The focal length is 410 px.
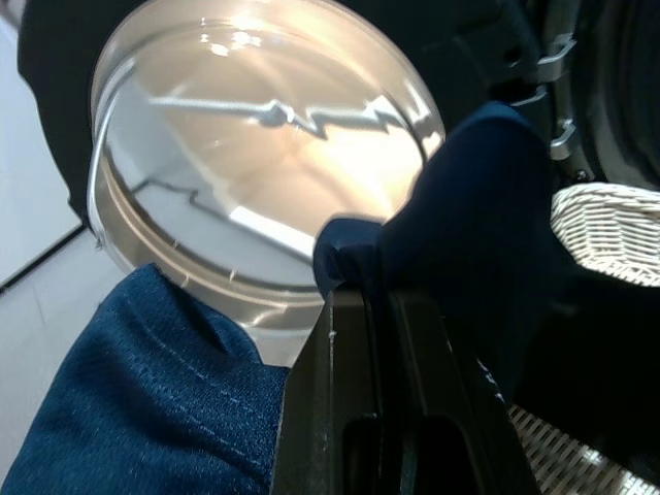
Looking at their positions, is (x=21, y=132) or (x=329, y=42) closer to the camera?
(x=329, y=42)

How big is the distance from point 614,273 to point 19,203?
1.606 m

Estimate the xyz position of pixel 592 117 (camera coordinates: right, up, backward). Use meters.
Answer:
(0.182, 0.095, -0.275)

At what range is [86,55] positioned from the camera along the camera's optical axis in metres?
0.265

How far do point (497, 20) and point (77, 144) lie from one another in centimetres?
31.6

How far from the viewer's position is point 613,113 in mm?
265

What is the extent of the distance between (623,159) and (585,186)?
28 mm

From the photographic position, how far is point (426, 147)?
0.890 feet

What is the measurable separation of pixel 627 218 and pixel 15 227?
5.370 feet

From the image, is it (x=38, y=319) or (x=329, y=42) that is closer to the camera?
(x=329, y=42)

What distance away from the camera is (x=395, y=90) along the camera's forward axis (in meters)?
0.248

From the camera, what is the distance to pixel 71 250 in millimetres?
1403

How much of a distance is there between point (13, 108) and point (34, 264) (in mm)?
524

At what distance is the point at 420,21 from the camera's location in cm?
23.2

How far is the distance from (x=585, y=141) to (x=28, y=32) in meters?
0.392

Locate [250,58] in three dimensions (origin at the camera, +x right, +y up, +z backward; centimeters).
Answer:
(-4.8, 11.8, -24.0)

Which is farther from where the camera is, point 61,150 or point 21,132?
point 21,132

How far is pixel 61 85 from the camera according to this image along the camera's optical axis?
28.3 centimetres

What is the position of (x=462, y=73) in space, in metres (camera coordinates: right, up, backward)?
(0.084, 0.114, -0.252)

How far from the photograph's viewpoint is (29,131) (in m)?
1.253

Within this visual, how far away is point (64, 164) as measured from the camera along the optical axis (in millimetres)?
337

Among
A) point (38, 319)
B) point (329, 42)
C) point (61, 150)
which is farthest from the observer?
point (38, 319)

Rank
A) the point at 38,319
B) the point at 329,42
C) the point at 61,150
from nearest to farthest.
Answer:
the point at 329,42 → the point at 61,150 → the point at 38,319
